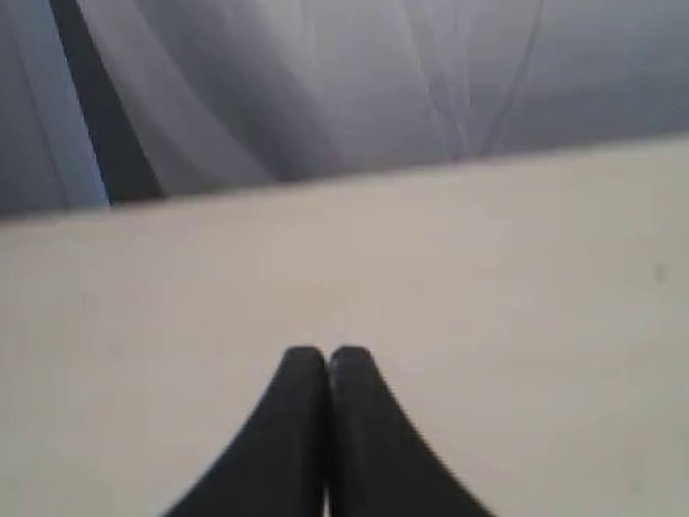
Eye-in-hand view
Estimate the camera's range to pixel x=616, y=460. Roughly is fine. 38 cm.
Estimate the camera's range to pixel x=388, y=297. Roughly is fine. 53 cm.
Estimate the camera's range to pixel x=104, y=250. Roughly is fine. 64 cm.
